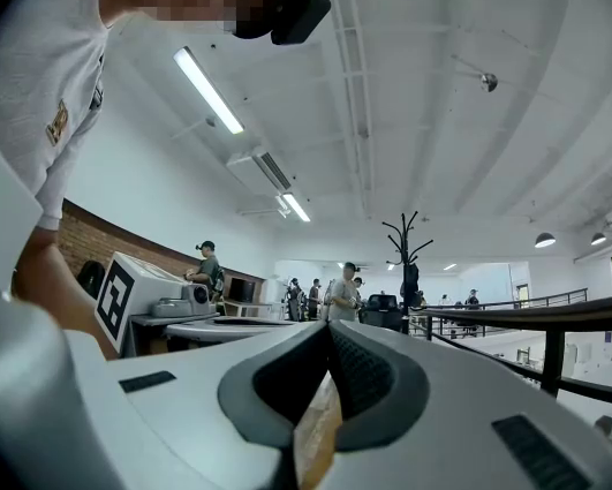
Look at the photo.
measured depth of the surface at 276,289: 547 cm
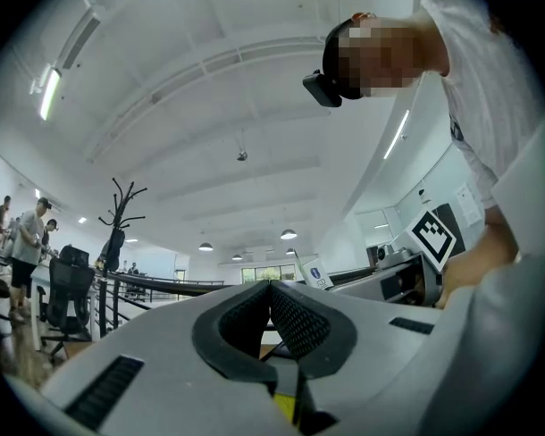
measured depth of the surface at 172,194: 422 cm
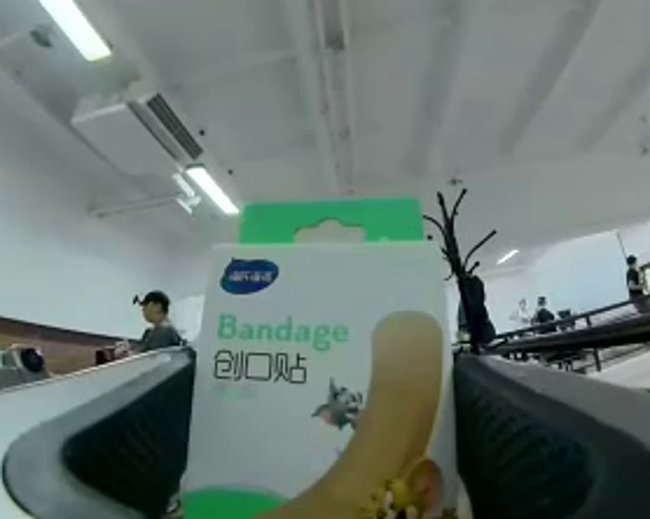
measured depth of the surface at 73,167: 374 cm
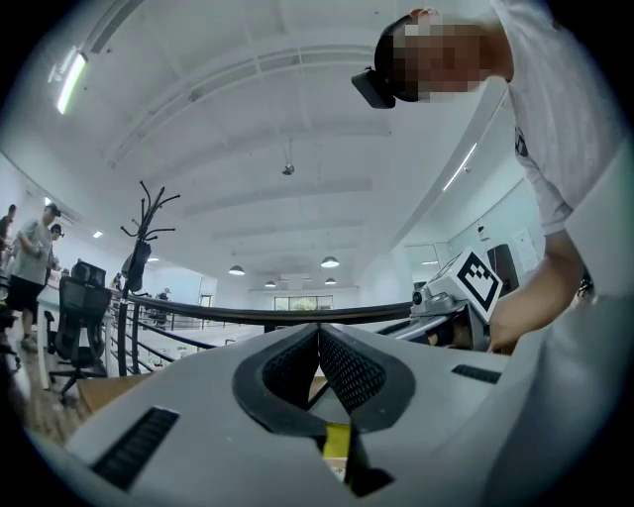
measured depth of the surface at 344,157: 294 cm
